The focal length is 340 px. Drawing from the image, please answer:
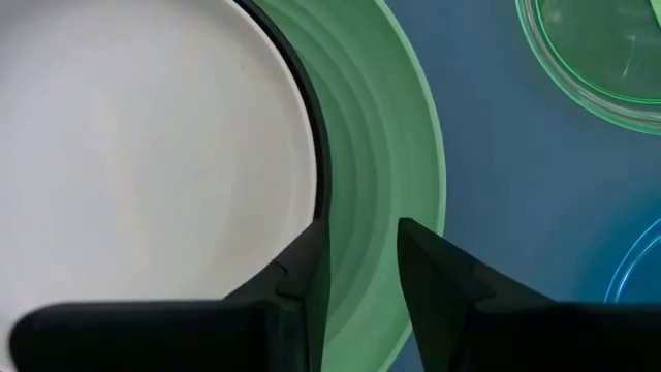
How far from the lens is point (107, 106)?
0.520 feet

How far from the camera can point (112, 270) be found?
0.163 meters

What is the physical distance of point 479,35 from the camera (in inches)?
6.51

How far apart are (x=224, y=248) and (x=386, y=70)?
4.33 inches

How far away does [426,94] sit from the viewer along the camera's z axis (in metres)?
0.136

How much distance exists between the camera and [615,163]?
0.166 meters

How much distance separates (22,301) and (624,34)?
0.316 metres

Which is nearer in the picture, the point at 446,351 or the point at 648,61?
the point at 446,351

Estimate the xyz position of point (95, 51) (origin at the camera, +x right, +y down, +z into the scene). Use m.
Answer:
(-0.107, -0.062, 0.153)

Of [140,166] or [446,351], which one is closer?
[446,351]

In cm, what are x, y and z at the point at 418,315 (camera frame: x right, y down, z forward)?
(2.3, 3.3, 8.5)

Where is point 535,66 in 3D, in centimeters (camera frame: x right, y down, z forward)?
(10.3, -6.0, 16.5)

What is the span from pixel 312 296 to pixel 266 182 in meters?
0.097

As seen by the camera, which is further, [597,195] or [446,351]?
[597,195]

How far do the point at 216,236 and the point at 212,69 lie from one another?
0.078 m

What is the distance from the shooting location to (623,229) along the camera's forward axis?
0.166 metres

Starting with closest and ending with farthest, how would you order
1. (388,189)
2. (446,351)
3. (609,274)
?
(446,351) < (388,189) < (609,274)

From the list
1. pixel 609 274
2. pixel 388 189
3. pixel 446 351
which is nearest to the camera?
pixel 446 351

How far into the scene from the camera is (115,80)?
0.156 meters

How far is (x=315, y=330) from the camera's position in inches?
2.88

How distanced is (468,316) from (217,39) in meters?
0.144

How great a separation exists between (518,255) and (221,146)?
0.514 ft

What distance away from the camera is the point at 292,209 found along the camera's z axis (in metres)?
0.153
